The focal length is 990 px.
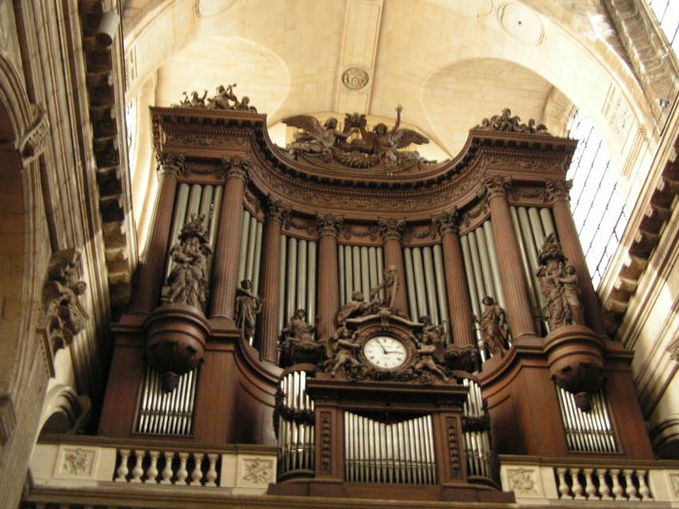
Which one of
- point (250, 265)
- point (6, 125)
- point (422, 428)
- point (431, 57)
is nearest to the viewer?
point (6, 125)

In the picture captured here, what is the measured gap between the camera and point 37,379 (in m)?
10.2

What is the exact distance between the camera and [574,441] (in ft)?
38.8

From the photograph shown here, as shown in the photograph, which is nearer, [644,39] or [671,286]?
[671,286]

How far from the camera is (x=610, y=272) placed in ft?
45.9

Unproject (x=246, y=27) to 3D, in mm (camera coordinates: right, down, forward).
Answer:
(-1873, -4570, 19831)

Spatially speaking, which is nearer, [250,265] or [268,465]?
[268,465]

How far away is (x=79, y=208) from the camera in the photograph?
11.5m

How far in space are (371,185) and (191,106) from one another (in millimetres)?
3356

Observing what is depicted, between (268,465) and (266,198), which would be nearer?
(268,465)

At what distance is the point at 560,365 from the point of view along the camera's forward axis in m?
12.5

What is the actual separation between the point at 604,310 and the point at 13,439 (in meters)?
8.38

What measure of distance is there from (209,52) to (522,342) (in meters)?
10.8

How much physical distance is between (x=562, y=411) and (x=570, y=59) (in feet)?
26.6

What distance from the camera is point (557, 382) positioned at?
1253 cm

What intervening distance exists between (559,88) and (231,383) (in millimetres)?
9694

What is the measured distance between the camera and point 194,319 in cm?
1215

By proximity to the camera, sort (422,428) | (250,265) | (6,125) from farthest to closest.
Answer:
(250,265) > (422,428) > (6,125)

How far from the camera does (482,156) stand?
1654cm

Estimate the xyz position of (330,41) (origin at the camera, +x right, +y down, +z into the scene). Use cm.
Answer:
(-18, -453, 2092)

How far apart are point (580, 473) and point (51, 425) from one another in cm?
657

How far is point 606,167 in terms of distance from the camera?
18404 mm

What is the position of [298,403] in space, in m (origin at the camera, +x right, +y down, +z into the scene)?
(-0.49, 1.79, 11.84)
